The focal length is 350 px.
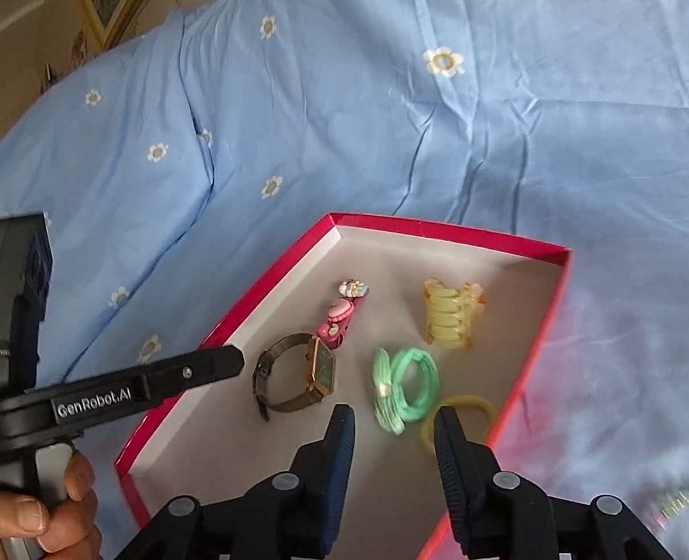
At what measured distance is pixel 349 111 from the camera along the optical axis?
45.6cm

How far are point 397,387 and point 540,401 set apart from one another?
7.6cm

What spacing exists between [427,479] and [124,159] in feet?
2.706

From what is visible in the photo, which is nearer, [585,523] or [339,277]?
[585,523]

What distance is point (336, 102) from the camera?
465 millimetres

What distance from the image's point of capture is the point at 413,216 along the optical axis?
0.352 meters

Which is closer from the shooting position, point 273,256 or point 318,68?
point 273,256

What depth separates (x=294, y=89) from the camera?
507 millimetres

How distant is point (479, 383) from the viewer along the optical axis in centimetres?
17.1

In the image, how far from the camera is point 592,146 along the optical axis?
27.2 centimetres

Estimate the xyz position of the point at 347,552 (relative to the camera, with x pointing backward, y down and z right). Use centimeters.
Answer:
(-12.9, 12.7, -0.3)

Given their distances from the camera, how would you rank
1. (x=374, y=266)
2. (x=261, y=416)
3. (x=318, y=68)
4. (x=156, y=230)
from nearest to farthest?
(x=261, y=416), (x=374, y=266), (x=318, y=68), (x=156, y=230)

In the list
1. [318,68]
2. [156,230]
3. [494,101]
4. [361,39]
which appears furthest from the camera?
[156,230]

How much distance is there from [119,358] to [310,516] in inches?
19.27

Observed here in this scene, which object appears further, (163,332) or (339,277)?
(163,332)

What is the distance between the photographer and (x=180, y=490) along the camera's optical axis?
7.59 inches

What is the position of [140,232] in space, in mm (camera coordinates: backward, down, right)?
(-613, -105, -409)

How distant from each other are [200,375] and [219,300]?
0.781ft

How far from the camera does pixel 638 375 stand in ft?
0.425

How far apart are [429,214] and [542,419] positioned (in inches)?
9.56

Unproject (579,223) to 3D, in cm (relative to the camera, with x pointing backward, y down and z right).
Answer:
(-21.7, -4.8, 17.2)

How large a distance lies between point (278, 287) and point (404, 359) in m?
0.141

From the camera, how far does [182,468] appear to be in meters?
0.206
